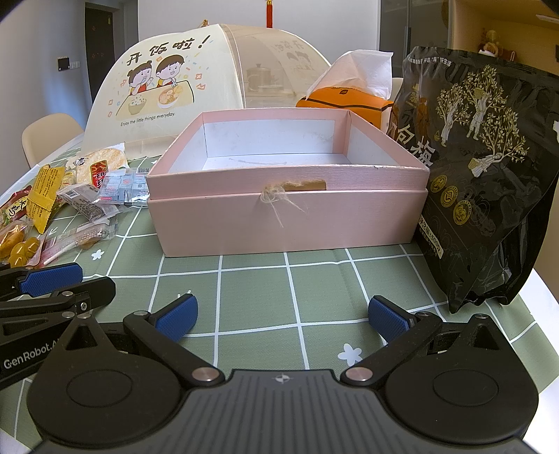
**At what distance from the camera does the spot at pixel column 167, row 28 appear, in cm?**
That's 128.7cm.

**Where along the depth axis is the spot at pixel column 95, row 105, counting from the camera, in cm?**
Roughly 36.4cm.

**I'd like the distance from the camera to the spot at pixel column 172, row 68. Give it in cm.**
The camera is 34.7cm from the spot at pixel column 172, row 68.

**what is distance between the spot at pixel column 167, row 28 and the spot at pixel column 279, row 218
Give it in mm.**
About 2046mm.

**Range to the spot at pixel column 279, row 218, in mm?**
It's about 173mm away.

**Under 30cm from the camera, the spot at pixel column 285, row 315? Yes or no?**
yes

